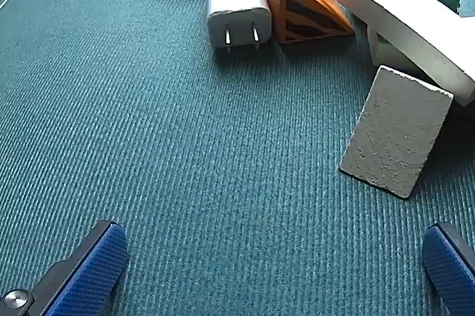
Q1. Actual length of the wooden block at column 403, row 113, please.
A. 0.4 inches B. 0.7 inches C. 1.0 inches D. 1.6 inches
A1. D

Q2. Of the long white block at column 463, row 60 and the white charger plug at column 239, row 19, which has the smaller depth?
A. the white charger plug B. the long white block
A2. B

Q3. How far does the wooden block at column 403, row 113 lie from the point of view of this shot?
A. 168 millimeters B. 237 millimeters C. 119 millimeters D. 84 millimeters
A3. C

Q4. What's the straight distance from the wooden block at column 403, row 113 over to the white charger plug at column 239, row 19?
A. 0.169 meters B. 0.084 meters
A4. B

